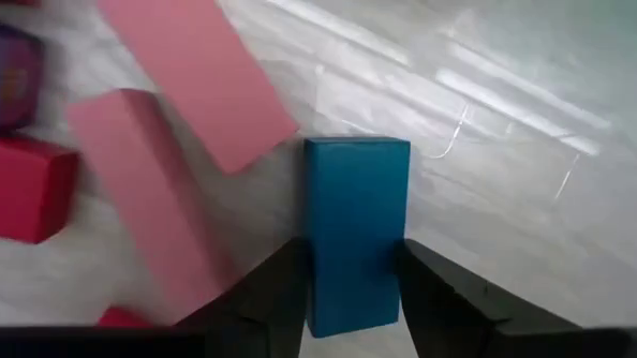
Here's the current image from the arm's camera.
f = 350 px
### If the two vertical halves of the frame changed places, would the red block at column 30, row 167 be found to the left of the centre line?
no

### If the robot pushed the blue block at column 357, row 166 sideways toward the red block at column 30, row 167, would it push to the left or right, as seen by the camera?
left

